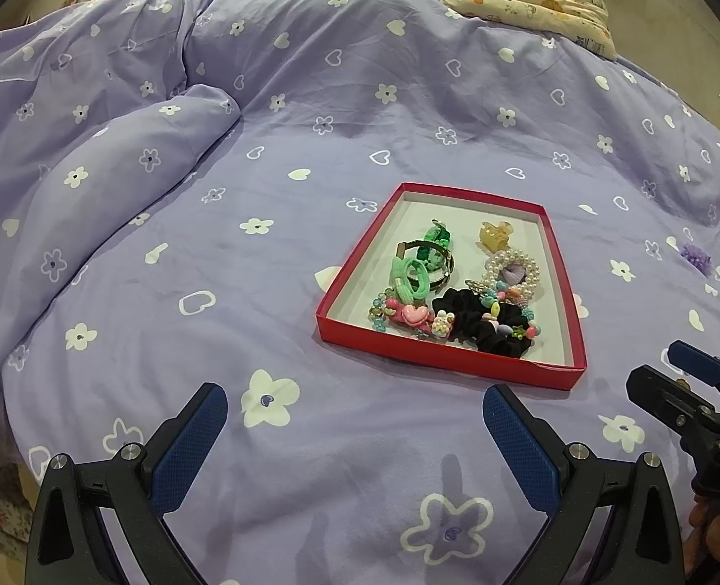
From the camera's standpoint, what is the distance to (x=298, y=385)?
0.631 ft

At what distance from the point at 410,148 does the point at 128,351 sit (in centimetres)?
51.0

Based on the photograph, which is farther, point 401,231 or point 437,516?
point 401,231

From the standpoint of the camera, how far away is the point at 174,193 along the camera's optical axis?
0.462m

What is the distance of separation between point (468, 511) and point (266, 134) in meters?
0.667

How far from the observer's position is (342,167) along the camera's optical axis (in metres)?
0.486

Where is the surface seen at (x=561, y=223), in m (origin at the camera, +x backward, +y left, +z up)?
(-0.372, -0.297, 0.103)

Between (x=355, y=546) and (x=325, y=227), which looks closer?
(x=355, y=546)

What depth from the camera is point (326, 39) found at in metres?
0.460

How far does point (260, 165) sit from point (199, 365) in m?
0.416

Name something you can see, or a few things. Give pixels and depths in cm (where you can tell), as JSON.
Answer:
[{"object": "shallow red tray", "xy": [448, 364], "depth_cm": 20.9}, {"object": "patterned pillow", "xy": [527, 3]}, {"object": "pearl bracelet", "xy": [515, 266]}, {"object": "black scrunchie", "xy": [470, 323], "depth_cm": 22.7}]

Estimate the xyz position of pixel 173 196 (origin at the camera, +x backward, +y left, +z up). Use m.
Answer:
(-0.453, 0.331, 0.172)

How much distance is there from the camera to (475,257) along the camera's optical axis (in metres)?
0.325

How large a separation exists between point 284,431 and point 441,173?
1.470ft

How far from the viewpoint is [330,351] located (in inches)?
9.04

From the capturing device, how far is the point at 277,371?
0.652 feet

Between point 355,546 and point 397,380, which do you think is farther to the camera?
point 397,380

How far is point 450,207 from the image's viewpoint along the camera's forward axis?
0.416 meters
